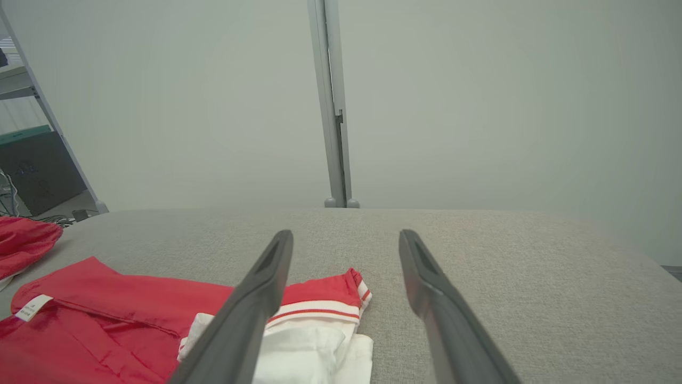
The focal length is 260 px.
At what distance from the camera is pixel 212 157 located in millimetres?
843

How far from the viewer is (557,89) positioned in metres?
0.57

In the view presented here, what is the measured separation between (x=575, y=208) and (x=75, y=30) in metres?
1.50

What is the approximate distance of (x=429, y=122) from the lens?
66.3cm

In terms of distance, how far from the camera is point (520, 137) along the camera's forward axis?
2.079 feet

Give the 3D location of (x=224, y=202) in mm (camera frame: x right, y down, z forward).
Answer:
(-408, -36, 921)

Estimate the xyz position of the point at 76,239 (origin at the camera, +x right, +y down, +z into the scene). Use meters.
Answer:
(-0.494, 0.049, 0.475)

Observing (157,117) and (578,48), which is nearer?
(578,48)

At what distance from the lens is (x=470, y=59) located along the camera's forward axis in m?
0.58

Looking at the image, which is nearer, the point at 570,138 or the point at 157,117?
the point at 570,138

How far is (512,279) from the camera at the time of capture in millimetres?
288

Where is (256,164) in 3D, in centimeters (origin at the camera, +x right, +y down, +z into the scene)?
(-26.5, -15.5, 82.8)

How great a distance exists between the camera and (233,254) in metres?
0.37

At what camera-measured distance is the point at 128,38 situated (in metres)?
0.71

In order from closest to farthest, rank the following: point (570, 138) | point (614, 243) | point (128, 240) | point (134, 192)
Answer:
point (614, 243), point (128, 240), point (570, 138), point (134, 192)

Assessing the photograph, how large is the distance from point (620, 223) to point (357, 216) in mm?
745

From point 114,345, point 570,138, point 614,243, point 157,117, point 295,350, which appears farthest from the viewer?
point 157,117

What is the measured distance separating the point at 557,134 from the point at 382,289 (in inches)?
25.02

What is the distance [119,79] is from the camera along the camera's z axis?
773 mm

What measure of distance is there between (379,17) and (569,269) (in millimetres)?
606

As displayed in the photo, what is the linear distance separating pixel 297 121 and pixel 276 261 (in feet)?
2.35

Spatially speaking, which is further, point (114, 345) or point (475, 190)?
point (475, 190)

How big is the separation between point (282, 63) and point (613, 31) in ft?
2.40
